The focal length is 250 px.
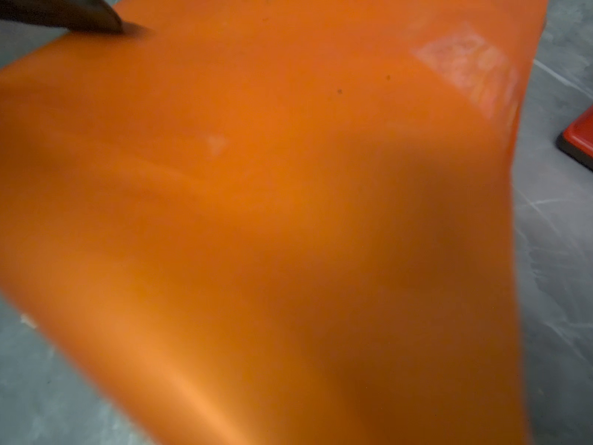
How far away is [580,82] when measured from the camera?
0.14 meters

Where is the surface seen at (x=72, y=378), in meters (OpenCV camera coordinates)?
(-0.088, 0.058, 0.114)

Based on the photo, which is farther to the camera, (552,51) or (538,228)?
(552,51)

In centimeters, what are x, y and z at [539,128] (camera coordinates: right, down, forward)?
(14.5, -5.3, 12.9)

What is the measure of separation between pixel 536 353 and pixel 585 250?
5.4 cm

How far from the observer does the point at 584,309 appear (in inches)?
3.43

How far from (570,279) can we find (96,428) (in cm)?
19.7

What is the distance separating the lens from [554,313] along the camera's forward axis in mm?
89

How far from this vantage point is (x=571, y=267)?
94 millimetres

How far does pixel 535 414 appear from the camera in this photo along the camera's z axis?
7.8 cm

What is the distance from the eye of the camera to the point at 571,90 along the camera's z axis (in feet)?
0.45

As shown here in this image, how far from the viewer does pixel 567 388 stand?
79 millimetres

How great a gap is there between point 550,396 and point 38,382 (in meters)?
0.20

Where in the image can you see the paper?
[265,193]

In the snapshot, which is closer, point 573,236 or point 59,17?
point 59,17

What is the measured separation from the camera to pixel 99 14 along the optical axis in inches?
2.90

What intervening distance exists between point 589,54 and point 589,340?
0.20m

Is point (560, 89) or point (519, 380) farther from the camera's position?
point (560, 89)
